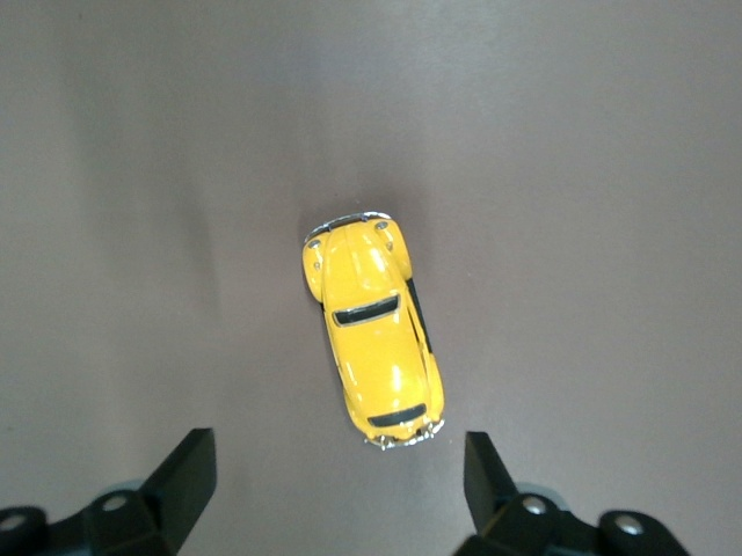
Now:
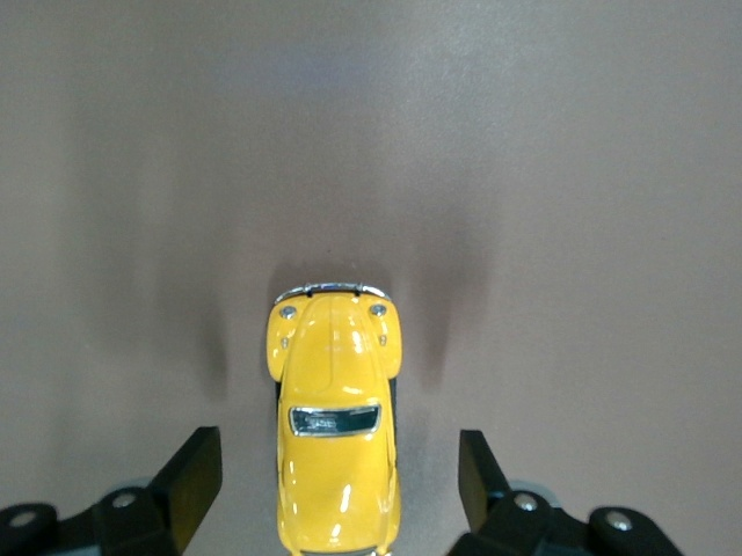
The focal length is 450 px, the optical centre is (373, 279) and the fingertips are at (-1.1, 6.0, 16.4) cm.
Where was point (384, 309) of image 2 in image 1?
[386, 224]
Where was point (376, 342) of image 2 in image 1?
[384, 248]
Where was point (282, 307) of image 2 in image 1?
[309, 242]
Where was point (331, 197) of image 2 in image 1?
[326, 154]
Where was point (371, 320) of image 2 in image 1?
[377, 234]
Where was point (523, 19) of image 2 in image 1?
out of view
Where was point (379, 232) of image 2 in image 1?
[369, 170]
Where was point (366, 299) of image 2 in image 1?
[371, 221]
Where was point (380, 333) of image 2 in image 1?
[387, 240]
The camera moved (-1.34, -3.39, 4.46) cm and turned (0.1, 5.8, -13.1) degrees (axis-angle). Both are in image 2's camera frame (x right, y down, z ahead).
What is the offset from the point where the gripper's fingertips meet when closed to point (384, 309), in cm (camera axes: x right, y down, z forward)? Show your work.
Same point in image 1: (386, 224)
Lens distortion: small
Without the rotation = (386, 224) rotated by (-0.1, -5.8, 13.1) degrees = (353, 224)
Parallax in y = 224 − 309 = -85 px
Pixels from centre = 224 − 279 = -55 px
Depth = (focal length × move down − pixels from centre × move ahead) ÷ parallax = (450 × (-3.39) − (-55) × 4.46) ÷ (-85) = (-1525.5 − (-245.3)) ÷ (-85) = -1280.2 ÷ (-85) = 15.1 cm
Right of the camera = (x − centre x) × depth ÷ focal length = (384 − 373) × 15.1 ÷ 450 = 0.4 cm
Down from the camera = (y − centre y) × depth ÷ focal length = (309 − 279) × 15.1 ÷ 450 = 1.0 cm
Offset = (right, down, depth) − fingertips = (0.4, 1.0, 15.1) − (-1.1, 6.0, 16.4) = (1.5, -5.0, -1.3) cm
Is that point where the fingertips would close? no
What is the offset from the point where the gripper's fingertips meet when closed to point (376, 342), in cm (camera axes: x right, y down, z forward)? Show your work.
Same point in image 1: (384, 248)
Lens distortion: small
Without the rotation = (384, 248) rotated by (-0.1, -5.8, 13.1) degrees = (345, 247)
Parallax in y = 247 − 342 = -95 px
Pixels from centre = 247 − 279 = -32 px
Depth = (focal length × move down − pixels from centre × move ahead) ÷ parallax = (450 × (-3.39) − (-32) × 4.46) ÷ (-95) = (-1525.5 − (-142.72)) ÷ (-95) = -1382.78 ÷ (-95) = 14.6 cm
Right of the camera = (x − centre x) × depth ÷ focal length = (376 − 373) × 14.6 ÷ 450 = 0.1 cm
Down from the camera = (y − centre y) × depth ÷ focal length = (342 − 279) × 14.6 ÷ 450 = 2.0 cm
Offset = (right, down, depth) − fingertips = (0.1, 2.0, 14.6) − (-1.1, 6.0, 16.4) = (1.2, -4.0, -1.8) cm
Is that point where the fingertips would close? no
